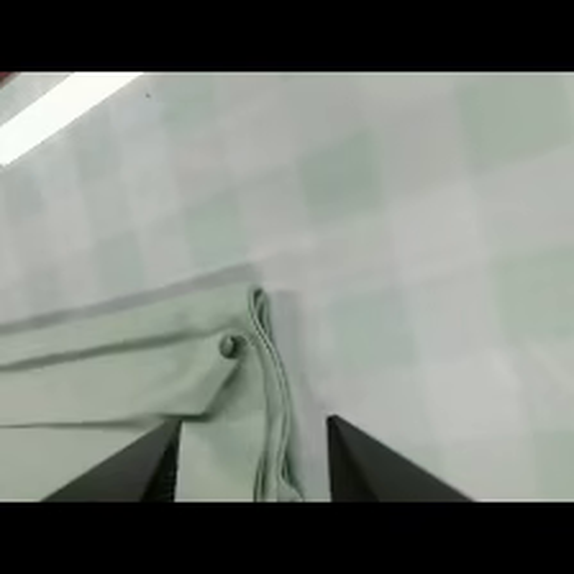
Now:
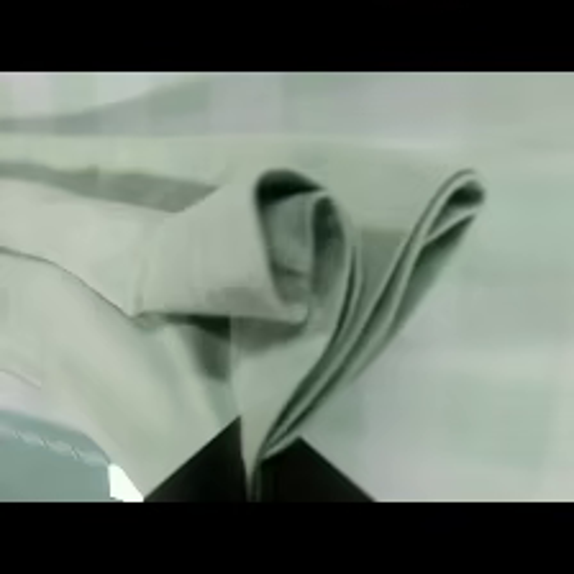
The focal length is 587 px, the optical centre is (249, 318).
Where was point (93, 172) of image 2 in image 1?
[16, 362]
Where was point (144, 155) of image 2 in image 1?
[48, 343]
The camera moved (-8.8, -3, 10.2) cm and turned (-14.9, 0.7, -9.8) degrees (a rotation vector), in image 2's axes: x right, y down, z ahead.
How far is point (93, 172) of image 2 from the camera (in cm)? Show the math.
Match in image 1: (16, 362)
Lens distortion: small
Corrected for the turn = (16, 362) rotated by (14.9, -0.7, 9.8) degrees = (11, 166)
Parallax in x = 11 − 93 = -82 px
Pixels from centre = 11 − 249 = -238 px
Depth = (focal length × move right − pixels from centre × move ahead) / parallax = (587 × (-8.8) − (-238) × 10.2) / (-82) = (-5165.6 − (-2427.6)) / (-82) = -2738 / (-82) = 33.4 cm
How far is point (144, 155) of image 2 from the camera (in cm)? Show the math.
Match in image 1: (48, 343)
Lens distortion: small
Corrected for the turn = (48, 343) rotated by (14.9, -0.7, 9.8) degrees = (46, 152)
Parallax in x = 46 − 144 = -98 px
Pixels from centre = 46 − 249 = -203 px
Depth = (focal length × move right − pixels from centre × move ahead) / parallax = (587 × (-8.8) − (-203) × 10.2) / (-98) = (-5165.6 − (-2070.6)) / (-98) = -3095 / (-98) = 31.6 cm
